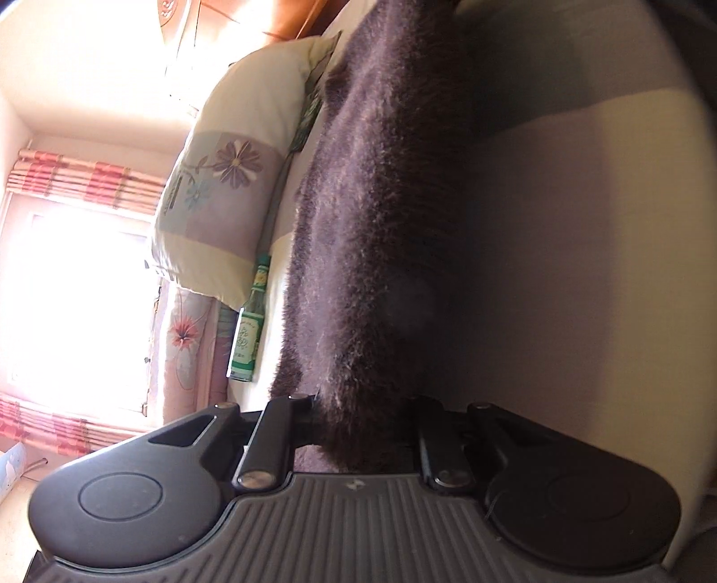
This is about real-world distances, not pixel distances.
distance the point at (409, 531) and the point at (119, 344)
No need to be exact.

304 centimetres.

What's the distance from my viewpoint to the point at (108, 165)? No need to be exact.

197 centimetres.

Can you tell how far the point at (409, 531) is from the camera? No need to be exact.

5 centimetres.

